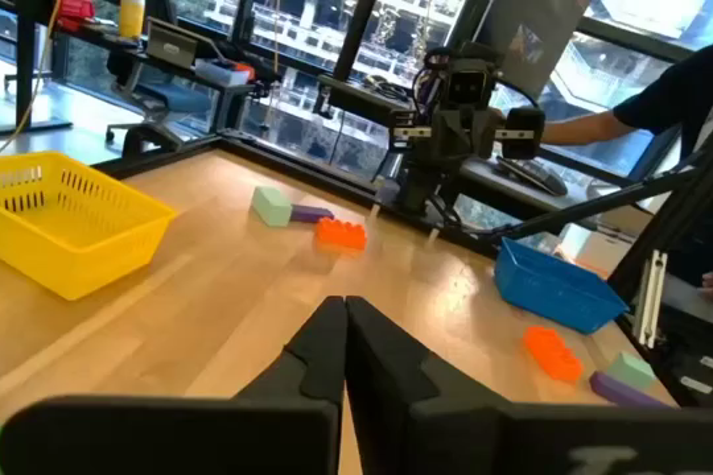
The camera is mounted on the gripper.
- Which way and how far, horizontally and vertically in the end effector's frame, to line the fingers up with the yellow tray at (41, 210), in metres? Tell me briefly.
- It's 0.272 m left and 0.059 m down.
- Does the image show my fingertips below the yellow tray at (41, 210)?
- Yes.
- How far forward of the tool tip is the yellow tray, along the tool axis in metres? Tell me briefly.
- Looks like 0.308 m.
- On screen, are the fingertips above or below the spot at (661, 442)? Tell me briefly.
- The fingertips appear above the spot at (661, 442) in the photo.
